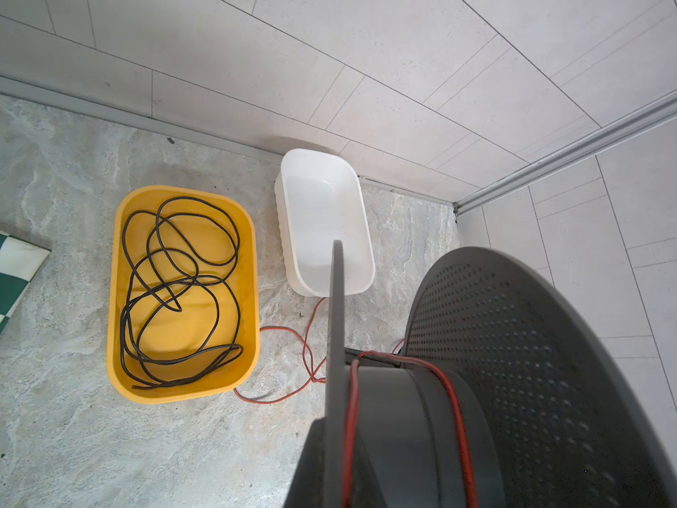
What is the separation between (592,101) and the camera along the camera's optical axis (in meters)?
0.548

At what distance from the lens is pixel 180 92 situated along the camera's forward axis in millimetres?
424

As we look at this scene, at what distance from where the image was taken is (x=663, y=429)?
0.537m

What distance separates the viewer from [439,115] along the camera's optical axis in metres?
0.542

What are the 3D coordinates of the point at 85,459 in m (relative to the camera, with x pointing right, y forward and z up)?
(-0.283, 0.294, -0.215)

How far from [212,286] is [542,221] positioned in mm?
762

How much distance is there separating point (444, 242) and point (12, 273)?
803 millimetres

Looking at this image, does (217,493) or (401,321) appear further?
(401,321)

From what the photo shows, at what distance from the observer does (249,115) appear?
18.95 inches

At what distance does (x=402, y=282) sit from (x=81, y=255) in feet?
1.830

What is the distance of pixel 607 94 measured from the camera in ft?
1.760

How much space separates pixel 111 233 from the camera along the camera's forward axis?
367 millimetres

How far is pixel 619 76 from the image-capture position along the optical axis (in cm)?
50.3

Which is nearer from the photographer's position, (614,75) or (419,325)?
(419,325)

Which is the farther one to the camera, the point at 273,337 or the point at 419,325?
the point at 273,337

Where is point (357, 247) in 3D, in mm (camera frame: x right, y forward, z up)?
(35, 553, 9)

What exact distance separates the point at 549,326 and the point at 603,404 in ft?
0.070
